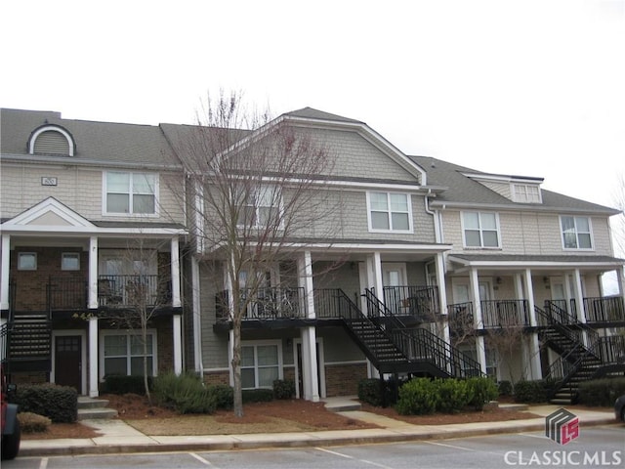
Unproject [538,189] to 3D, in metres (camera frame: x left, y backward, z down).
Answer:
(-10.40, -30.81, -2.09)

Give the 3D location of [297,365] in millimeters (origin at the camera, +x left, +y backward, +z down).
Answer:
(546, -24188, 4741)

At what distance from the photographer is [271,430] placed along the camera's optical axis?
16609 mm

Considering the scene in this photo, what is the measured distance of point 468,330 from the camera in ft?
80.9

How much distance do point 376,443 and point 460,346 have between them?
12.2 m

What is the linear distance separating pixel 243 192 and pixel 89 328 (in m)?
7.21

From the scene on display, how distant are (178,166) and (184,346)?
246 inches

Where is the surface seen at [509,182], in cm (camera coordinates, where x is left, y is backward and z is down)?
(-895, -3047, -238)

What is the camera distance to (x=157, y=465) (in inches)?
464

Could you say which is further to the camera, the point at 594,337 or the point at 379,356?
the point at 594,337

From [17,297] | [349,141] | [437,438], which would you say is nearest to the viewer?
[437,438]

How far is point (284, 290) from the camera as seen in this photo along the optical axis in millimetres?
22562

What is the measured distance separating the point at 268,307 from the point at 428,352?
580cm

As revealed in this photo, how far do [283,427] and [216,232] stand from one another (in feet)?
19.5

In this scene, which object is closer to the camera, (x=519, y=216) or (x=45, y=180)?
(x=45, y=180)

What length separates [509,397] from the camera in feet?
83.0

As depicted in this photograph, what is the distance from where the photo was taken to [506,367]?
27.9 m

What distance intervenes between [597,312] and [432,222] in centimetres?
867

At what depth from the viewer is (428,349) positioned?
73.5 ft

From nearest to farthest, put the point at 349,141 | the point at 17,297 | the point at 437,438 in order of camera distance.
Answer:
the point at 437,438 → the point at 17,297 → the point at 349,141

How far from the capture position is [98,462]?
12133 millimetres

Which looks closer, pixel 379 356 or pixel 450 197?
pixel 379 356

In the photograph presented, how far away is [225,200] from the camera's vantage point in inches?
720
